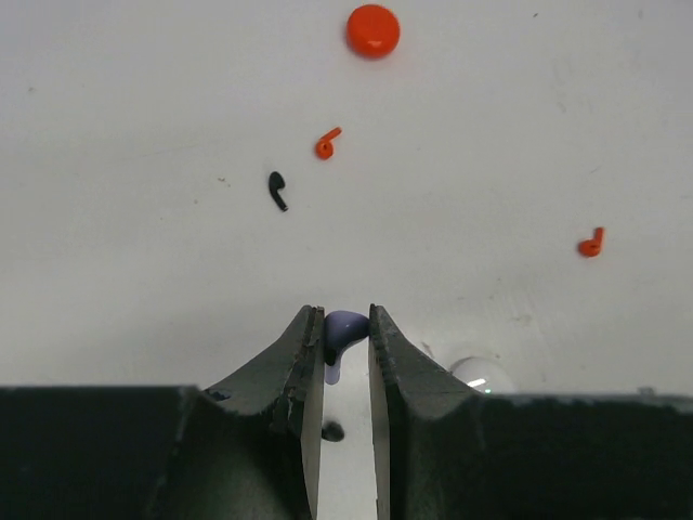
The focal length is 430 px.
- Depth of the spot at pixel [378, 164] from the viewer? In millimeters, please. Digits only.
= 367
- How far does the spot at pixel [246, 200] sit from the spot at pixel [585, 15]? In millimeters, please. Digits only.
= 391
- Say which is more distant from the camera: the spot at pixel [246, 200] or the spot at pixel [545, 25].
= spot at pixel [545, 25]
- quick q: the spot at pixel [585, 15] under 800 mm from the cam? Reply YES or NO.
= YES
